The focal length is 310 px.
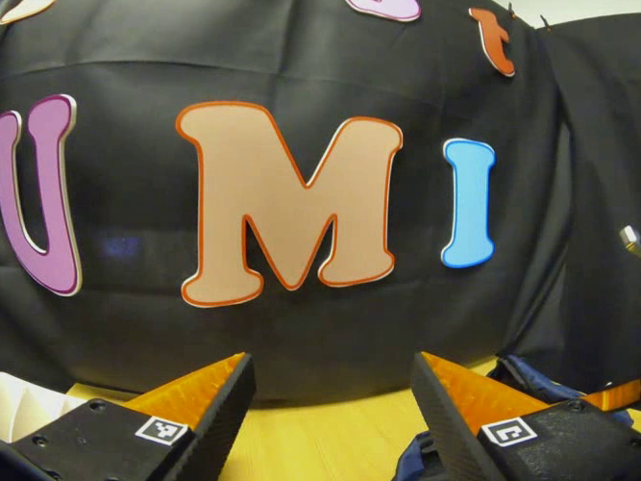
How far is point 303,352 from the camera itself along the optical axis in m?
0.488

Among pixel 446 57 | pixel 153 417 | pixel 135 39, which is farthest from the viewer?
pixel 446 57

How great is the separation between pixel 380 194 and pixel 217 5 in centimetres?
47.6

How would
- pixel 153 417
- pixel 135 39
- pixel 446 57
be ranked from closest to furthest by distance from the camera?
pixel 153 417, pixel 135 39, pixel 446 57

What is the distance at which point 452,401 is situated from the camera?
0.094m

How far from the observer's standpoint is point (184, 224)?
38.5 centimetres

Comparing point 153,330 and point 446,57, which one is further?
point 446,57

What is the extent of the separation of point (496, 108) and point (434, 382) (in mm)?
714

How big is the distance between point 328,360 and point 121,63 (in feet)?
2.140

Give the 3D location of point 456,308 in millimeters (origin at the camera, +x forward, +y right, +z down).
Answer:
(591, 283, 167)

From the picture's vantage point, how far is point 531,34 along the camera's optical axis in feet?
2.066

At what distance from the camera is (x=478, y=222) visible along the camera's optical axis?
1.871 ft

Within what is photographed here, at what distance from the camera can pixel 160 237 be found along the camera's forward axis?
1.240 ft

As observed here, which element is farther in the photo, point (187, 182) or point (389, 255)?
point (389, 255)

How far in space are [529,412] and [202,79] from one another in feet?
1.667

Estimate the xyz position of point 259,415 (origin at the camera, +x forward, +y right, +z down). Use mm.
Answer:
(523, -126, 402)

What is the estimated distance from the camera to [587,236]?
61.8 cm

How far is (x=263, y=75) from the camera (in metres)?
0.397

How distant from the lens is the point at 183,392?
101mm

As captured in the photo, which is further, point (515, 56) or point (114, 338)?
point (515, 56)

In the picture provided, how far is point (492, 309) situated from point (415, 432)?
0.364 meters

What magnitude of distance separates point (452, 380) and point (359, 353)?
0.449 metres

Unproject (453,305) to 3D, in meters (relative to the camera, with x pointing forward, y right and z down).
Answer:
(0.587, 0.273, 0.158)
